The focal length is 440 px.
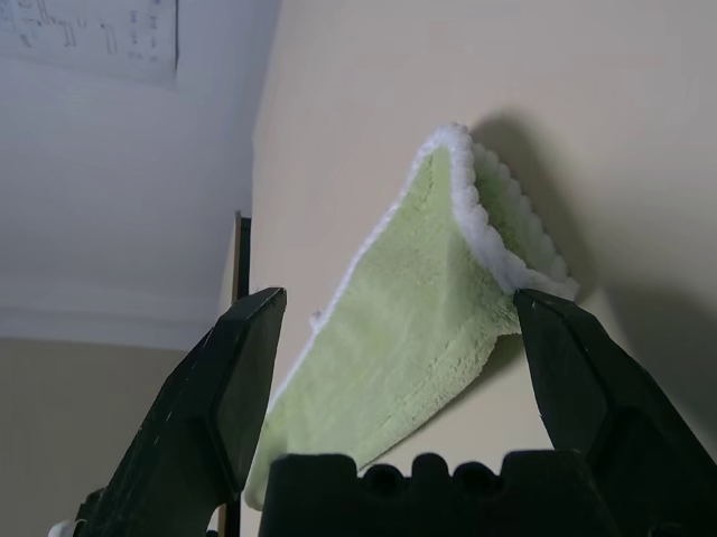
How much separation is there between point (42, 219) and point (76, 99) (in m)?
0.65

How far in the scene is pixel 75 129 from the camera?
4.920 feet

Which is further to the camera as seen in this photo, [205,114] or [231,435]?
[205,114]

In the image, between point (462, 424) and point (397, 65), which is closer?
point (462, 424)

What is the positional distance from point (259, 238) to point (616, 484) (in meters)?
0.87

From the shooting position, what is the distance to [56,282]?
82.40 inches

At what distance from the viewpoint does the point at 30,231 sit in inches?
72.30

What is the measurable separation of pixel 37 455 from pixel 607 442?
2.49 metres

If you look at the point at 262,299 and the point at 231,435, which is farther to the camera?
the point at 262,299

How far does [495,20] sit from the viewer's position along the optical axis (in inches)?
7.87

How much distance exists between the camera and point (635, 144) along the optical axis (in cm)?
12.4

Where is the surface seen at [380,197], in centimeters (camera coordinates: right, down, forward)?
(2.0, -5.0, 30.3)

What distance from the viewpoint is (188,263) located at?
6.919 feet

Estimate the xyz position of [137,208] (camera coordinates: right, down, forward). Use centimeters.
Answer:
(-89.3, -25.6, 181.0)

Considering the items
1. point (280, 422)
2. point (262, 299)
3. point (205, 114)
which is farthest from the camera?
point (205, 114)

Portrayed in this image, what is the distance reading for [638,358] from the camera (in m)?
0.12

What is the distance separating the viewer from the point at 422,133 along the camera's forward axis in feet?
0.83

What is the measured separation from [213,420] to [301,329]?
15.29 inches

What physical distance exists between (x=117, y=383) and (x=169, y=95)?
1.56m

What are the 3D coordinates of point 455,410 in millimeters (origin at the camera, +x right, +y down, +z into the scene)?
(45, 60, 188)

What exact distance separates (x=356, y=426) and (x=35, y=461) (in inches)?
90.76

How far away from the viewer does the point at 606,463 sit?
0.08 m

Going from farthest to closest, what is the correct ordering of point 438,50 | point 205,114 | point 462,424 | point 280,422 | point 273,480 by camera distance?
point 205,114 > point 280,422 > point 438,50 > point 462,424 > point 273,480
